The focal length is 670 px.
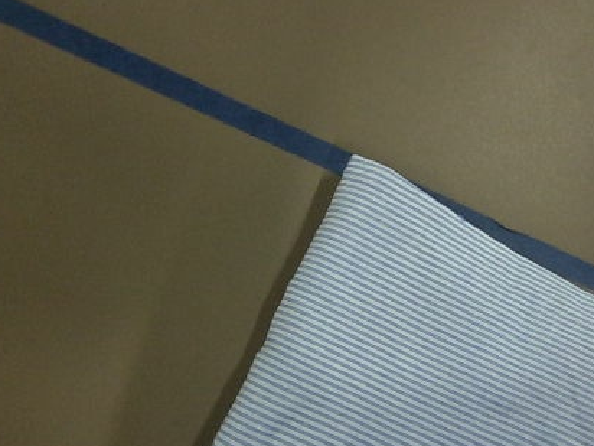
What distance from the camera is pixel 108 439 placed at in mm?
223

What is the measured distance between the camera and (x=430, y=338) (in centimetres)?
23.7

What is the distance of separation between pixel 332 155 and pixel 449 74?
6.1 centimetres

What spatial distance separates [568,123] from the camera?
0.274 meters

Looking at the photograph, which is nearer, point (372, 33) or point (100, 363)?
point (100, 363)

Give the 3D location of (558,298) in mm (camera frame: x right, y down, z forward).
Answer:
(102, 29, 254)

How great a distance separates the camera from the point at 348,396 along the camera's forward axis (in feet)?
0.745

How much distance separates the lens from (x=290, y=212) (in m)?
0.247

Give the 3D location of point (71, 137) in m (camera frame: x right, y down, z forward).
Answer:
(-0.077, -0.029, 0.239)

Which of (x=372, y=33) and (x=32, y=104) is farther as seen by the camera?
(x=372, y=33)

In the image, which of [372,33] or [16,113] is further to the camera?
[372,33]

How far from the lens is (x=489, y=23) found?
276 mm

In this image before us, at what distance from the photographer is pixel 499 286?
0.816ft

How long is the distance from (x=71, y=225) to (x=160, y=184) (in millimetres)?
33

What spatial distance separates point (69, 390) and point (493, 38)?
0.688 ft

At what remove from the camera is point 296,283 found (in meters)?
0.234

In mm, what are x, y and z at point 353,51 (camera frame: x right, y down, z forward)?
(22, -67, 263)

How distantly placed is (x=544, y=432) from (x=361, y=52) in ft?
0.524

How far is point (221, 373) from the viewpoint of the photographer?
232 millimetres

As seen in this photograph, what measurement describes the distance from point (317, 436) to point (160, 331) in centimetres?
6.4

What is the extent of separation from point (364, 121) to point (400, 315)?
0.249ft
